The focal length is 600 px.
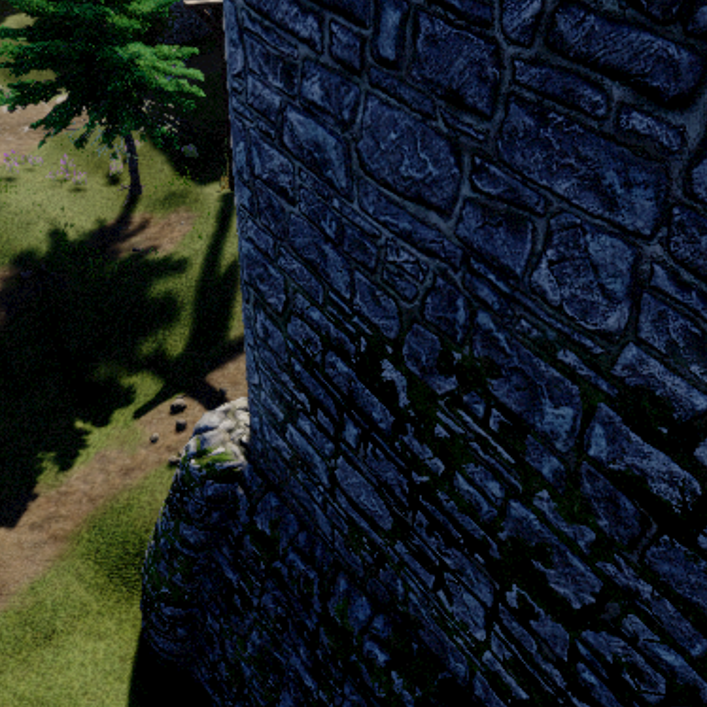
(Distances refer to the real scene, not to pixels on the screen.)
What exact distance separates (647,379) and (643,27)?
1.60 m

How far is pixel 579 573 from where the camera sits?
3.89m

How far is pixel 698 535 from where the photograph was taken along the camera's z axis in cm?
296

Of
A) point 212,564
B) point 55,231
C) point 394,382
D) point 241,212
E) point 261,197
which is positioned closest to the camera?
point 394,382

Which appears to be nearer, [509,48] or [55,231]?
[509,48]

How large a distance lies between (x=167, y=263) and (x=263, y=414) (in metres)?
13.2

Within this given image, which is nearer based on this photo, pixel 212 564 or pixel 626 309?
pixel 626 309

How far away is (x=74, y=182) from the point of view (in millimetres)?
22680

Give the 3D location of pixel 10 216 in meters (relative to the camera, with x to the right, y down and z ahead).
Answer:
(-10.76, -4.57, 20.77)

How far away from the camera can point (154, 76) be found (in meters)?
18.4

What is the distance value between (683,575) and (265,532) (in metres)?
5.80

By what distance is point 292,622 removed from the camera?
8.35 m

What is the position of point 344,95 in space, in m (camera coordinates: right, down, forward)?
(-0.05, -1.66, 3.73)

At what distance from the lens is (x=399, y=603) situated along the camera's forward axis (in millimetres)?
6486

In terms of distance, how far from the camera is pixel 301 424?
21.8 ft

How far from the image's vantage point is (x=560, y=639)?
4383 mm

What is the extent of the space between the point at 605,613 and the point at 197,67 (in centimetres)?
2992

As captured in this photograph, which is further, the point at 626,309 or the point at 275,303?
the point at 275,303

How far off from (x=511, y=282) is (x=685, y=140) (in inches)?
50.3

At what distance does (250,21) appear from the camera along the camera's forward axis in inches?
167

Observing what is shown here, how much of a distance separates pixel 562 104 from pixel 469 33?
634mm

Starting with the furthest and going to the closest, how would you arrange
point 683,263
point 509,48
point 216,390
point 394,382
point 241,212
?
1. point 216,390
2. point 241,212
3. point 394,382
4. point 509,48
5. point 683,263

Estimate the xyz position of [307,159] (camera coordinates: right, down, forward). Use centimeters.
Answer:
(-33, -145, 441)
